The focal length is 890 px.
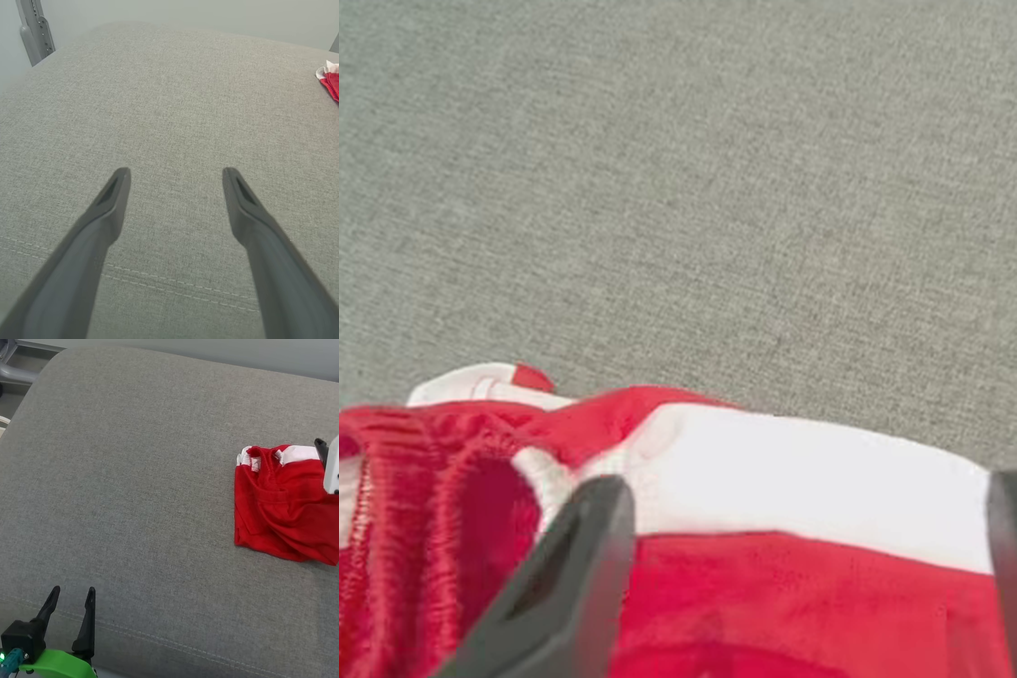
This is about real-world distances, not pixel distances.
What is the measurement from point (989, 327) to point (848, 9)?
134 millimetres

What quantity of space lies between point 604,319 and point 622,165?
0.055 metres

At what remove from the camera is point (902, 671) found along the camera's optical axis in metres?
0.152

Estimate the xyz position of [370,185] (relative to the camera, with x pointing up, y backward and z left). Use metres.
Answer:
(0.046, -0.288, 0.094)

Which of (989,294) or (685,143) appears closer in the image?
(989,294)

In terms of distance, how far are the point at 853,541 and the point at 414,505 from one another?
0.269 feet

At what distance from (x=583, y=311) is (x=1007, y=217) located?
0.121m

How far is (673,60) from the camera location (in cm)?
29.8

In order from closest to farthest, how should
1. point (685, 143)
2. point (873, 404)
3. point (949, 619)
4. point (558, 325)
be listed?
point (949, 619) < point (873, 404) < point (558, 325) < point (685, 143)

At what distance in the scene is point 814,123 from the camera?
27.4 centimetres

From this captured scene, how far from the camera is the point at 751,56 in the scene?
0.968 ft

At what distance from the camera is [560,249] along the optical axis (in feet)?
0.862

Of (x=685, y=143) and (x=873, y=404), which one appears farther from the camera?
(x=685, y=143)

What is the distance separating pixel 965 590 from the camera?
15.7cm

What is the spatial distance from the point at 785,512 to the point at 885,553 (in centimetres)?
2.0

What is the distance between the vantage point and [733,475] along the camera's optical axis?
0.170 m

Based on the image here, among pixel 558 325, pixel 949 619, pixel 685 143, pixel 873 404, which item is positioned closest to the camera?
pixel 949 619

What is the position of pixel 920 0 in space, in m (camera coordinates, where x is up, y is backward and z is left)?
(0.113, -0.303, -0.082)

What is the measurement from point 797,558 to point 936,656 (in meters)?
0.031

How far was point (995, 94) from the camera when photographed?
0.272 metres

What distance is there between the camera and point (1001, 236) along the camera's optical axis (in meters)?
0.241

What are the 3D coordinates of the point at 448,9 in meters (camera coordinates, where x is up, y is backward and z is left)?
(0.114, -0.329, 0.079)
